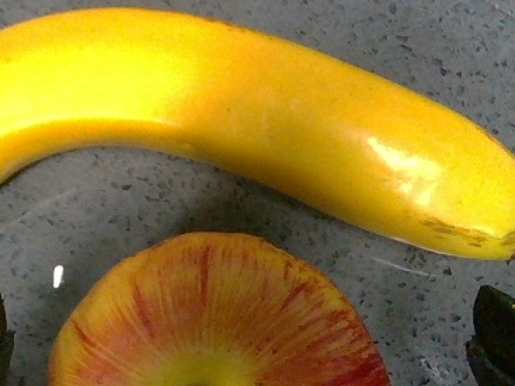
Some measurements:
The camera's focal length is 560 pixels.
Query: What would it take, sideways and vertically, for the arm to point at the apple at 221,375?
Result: Left 0.1 cm, down 0.8 cm.
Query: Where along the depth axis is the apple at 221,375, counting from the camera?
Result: Approximately 9.6 cm.
